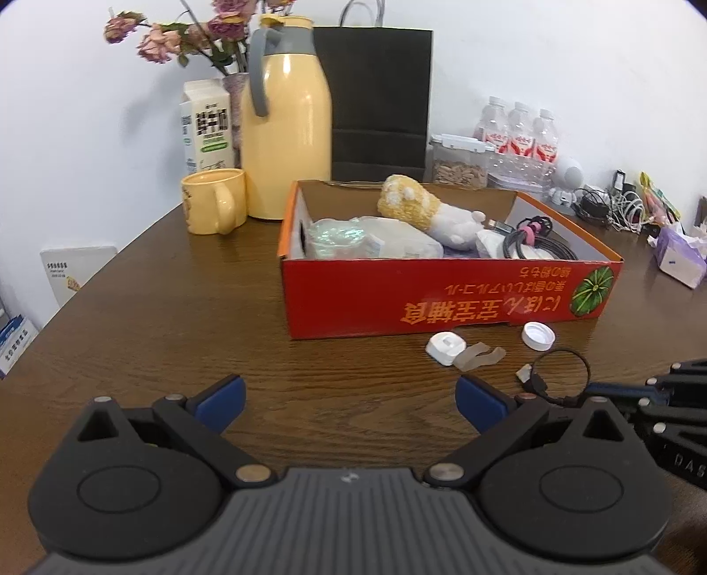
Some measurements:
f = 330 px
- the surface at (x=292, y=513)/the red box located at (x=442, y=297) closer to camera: surface at (x=292, y=513)
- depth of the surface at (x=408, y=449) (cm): 17
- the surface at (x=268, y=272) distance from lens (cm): 34
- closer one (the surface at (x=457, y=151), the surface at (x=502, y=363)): surface at (x=502, y=363)
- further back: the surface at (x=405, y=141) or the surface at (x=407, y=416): surface at (x=405, y=141)
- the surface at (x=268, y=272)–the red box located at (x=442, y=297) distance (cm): 19
